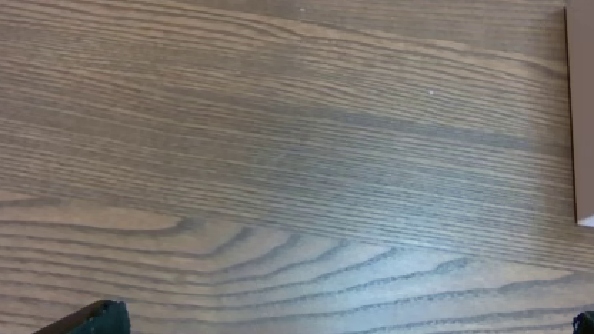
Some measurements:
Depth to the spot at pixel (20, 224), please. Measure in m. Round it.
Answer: 0.30 m
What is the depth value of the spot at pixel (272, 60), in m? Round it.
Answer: 0.34 m
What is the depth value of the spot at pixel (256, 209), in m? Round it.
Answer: 0.30 m
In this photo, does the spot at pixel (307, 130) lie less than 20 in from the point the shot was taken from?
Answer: Yes
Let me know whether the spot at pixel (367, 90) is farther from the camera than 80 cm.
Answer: No
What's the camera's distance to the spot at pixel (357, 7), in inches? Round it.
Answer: 14 in
